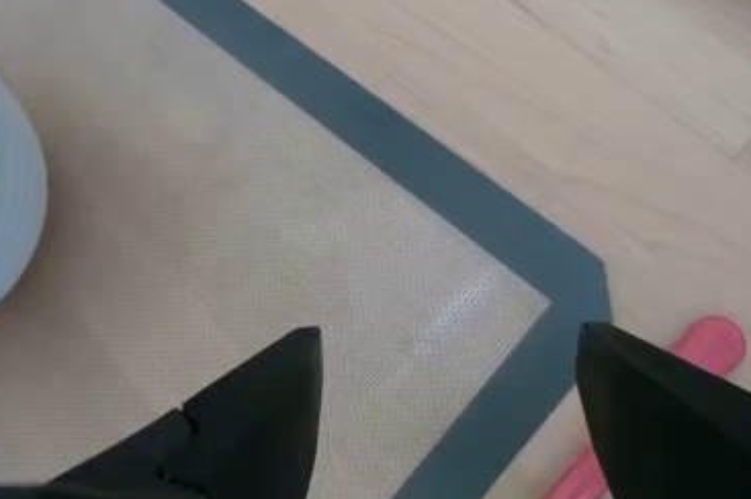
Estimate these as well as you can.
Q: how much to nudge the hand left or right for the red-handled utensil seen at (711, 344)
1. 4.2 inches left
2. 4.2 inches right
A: 2
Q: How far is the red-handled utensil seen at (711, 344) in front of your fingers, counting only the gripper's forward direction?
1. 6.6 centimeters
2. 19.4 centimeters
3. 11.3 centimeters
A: 3
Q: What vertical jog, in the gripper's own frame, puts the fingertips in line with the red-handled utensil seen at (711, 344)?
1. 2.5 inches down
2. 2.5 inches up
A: 1
